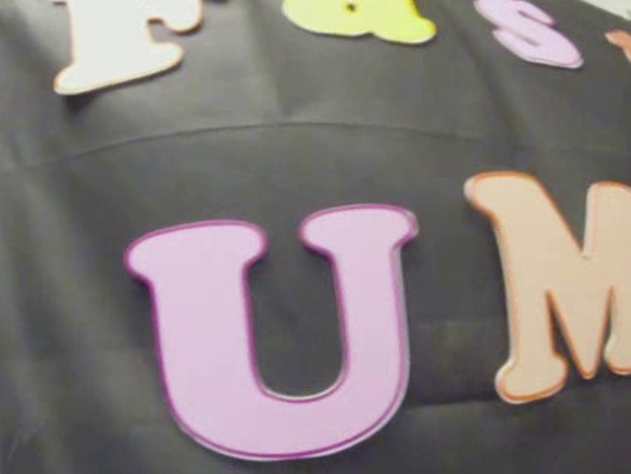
Determine whether pixel (x=78, y=268) is positioned at a distance of less than 1000 mm from the camera.
Yes
Say the depth of pixel (x=528, y=105). Report lengths in millimeters. Just the number.
712
What is the true 3D distance from pixel (x=366, y=14) to pixel (x=528, y=105) in millimeters? Just the number.
277
